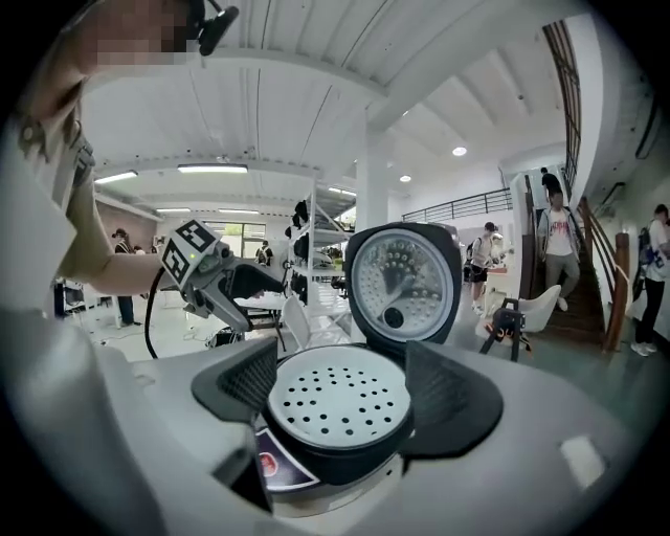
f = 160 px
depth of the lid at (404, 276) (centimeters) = 29
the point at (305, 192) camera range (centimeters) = 377
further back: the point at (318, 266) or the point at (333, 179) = point at (333, 179)
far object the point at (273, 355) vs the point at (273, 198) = point at (273, 198)
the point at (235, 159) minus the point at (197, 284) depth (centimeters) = 198
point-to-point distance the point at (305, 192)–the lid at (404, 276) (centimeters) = 408
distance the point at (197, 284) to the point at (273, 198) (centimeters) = 475
